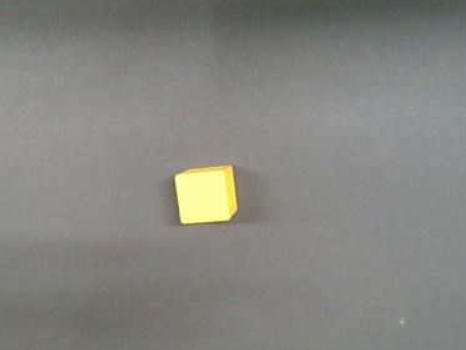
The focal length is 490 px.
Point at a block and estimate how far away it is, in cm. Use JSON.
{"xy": [204, 190], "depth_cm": 47.4}
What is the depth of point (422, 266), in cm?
49.6
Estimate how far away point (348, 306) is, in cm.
51.5
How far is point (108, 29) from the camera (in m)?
0.515
